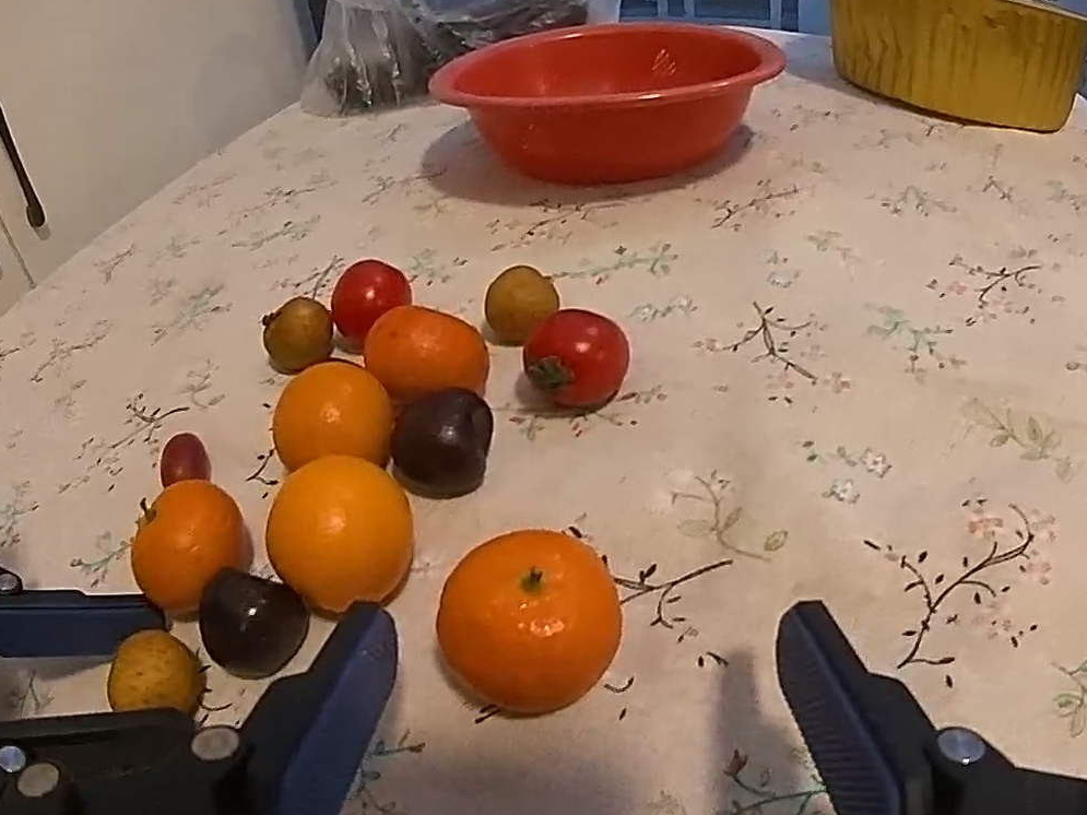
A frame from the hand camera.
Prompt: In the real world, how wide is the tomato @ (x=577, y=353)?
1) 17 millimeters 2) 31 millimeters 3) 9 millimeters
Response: 2

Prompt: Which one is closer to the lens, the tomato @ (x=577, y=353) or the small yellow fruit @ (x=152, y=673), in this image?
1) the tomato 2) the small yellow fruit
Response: 2

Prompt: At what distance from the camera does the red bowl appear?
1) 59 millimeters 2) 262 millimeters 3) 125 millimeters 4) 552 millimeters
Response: 2

